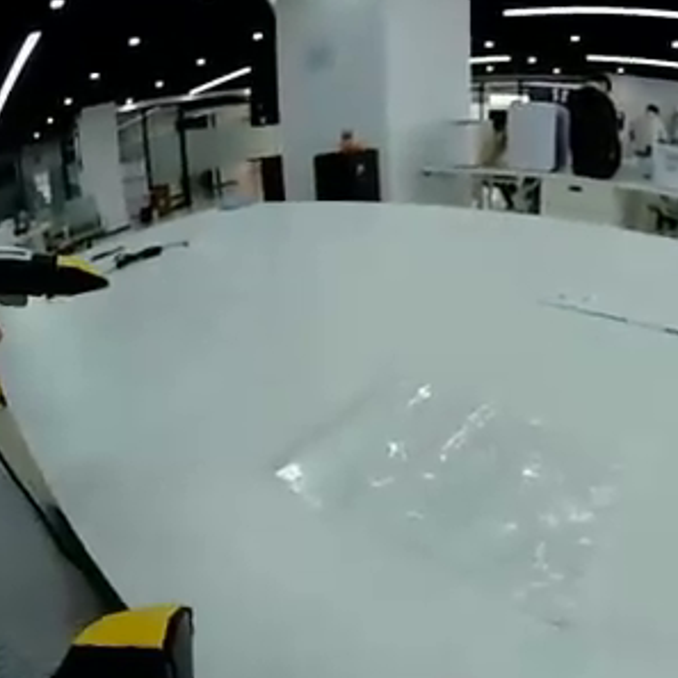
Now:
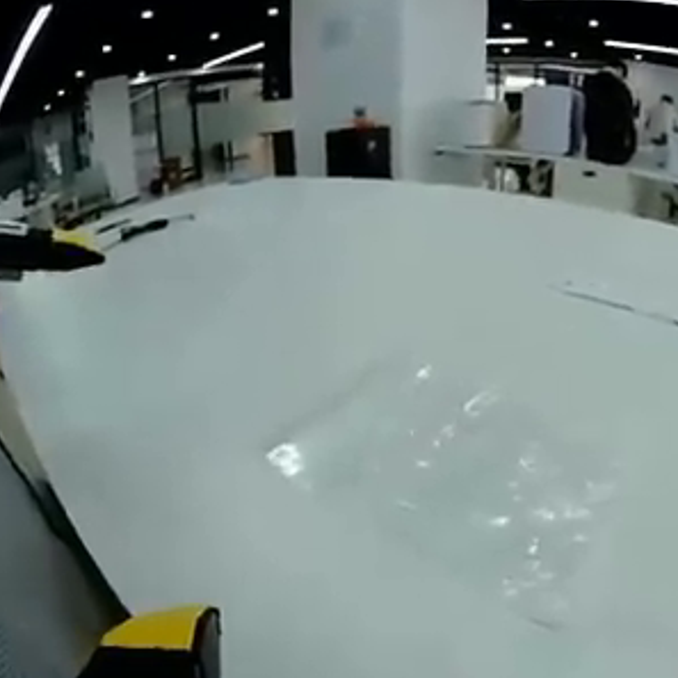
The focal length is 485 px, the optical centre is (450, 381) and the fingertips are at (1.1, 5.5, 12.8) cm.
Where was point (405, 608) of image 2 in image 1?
[416, 614]
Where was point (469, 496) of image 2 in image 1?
[474, 505]
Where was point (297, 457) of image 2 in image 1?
[302, 475]
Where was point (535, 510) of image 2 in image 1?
[540, 515]
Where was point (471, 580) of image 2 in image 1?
[478, 585]
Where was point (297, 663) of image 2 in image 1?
[307, 672]
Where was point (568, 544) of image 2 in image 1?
[574, 547]
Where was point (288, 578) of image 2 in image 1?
[297, 591]
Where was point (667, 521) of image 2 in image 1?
[670, 522]
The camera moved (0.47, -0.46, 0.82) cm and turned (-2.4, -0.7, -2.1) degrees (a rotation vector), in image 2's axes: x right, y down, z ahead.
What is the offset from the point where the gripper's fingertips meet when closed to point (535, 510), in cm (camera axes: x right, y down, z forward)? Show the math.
In image 1: (540, 515)
Lens distortion: too large to triangulate
Depth by eye ≈ 29.3 cm
Right of the camera ≈ 5.3 cm
Down from the camera ≈ 8.1 cm
From the fingertips = (right, down, depth) - fingertips = (5.3, 8.1, 29.3) - (1.1, 5.5, 12.8) = (4.2, 2.6, 16.5) cm
If I closed now, would that point be between the fingertips? no
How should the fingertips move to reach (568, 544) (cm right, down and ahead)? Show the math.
In image 1: (574, 547)
Lens distortion: too large to triangulate
Depth by eye ≈ 26.8 cm
Right of the camera ≈ 6.9 cm
Down from the camera ≈ 9.6 cm
From the fingertips = (right, down, depth) - fingertips = (6.9, 9.6, 26.8) - (1.1, 5.5, 12.8) = (5.8, 4.1, 14.0) cm
If I closed now, would that point be between the fingertips? no
